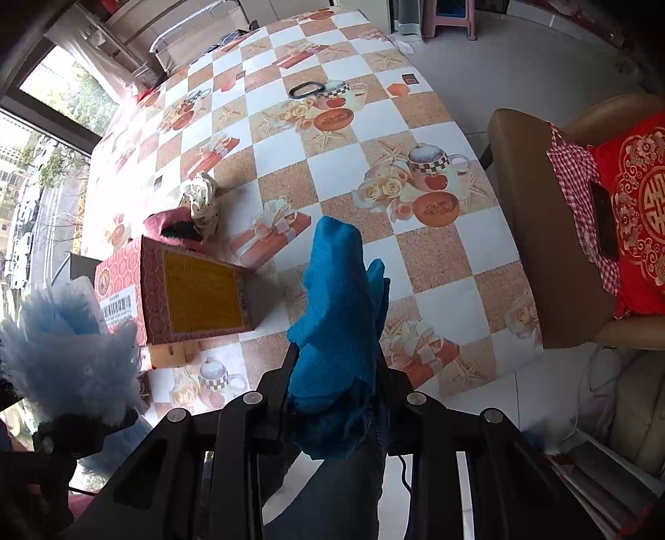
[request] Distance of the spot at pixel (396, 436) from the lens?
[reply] Maybe 65 mm.
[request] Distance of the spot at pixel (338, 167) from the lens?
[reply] Maybe 271 mm.
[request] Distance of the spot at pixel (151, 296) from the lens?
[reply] Maybe 138 mm.
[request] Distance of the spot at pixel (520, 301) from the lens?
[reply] Maybe 217 mm.
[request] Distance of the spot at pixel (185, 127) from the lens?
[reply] Maybe 333 mm.
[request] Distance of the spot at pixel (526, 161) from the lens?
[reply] Maybe 325 mm.
